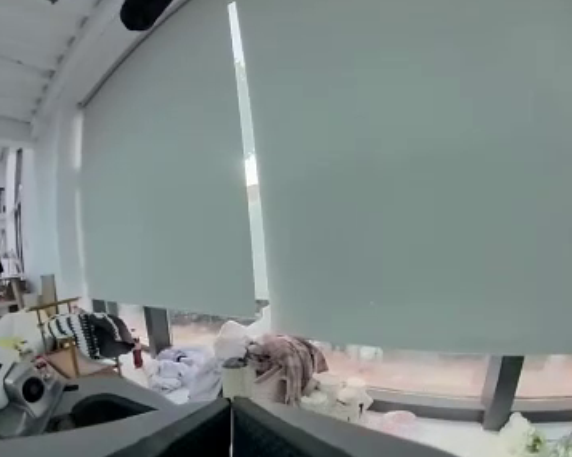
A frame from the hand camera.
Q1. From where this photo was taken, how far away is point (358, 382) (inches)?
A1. 27.4 in.

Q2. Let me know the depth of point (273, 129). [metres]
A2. 0.880 m.

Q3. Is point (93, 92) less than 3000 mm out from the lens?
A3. Yes.

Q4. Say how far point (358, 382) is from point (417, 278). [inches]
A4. 14.9 in.

